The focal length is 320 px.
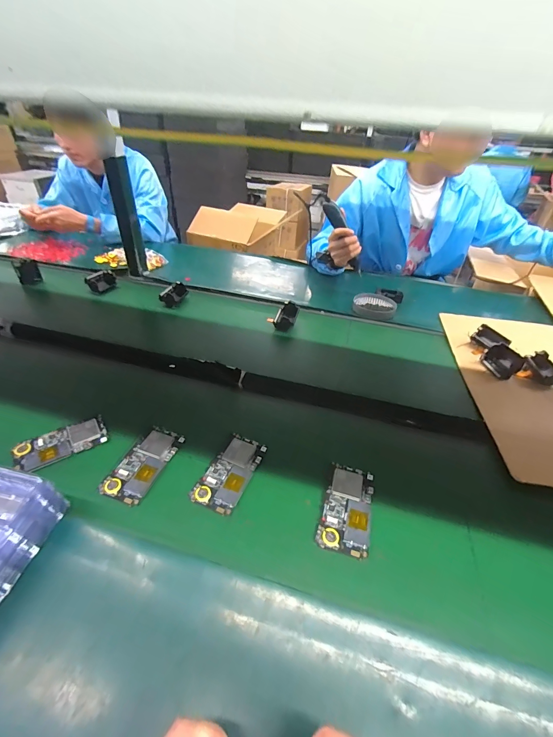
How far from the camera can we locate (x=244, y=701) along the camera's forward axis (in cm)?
29.9

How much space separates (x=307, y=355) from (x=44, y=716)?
68.5cm

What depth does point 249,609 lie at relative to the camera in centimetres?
34.1

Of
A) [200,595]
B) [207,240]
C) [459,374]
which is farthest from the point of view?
[207,240]

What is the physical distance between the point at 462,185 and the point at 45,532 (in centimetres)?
126.6

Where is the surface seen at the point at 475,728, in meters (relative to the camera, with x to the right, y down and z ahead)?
(0.174, 0.316, 0.284)

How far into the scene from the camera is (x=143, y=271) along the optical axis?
93.7cm

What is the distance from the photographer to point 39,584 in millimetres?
359

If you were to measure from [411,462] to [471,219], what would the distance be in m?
0.85

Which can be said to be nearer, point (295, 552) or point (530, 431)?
point (295, 552)

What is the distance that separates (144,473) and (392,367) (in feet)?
1.81

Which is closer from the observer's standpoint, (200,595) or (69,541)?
(200,595)

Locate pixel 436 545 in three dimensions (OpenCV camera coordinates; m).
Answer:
(0.205, 0.227, 0.417)

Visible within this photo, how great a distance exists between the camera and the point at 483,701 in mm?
297

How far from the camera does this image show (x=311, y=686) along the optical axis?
306 millimetres

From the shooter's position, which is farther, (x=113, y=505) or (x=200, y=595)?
(x=113, y=505)

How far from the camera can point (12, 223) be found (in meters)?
1.23

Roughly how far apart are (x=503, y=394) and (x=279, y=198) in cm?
231.4

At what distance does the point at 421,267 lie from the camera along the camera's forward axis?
1123 millimetres

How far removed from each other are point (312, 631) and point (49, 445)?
1.450 feet

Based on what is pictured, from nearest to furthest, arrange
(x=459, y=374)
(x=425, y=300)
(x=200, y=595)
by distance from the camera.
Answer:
(x=200, y=595)
(x=459, y=374)
(x=425, y=300)

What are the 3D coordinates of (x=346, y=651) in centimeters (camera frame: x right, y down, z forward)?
(7.0, 28.0, 32.1)

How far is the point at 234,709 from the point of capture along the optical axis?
29.6 centimetres
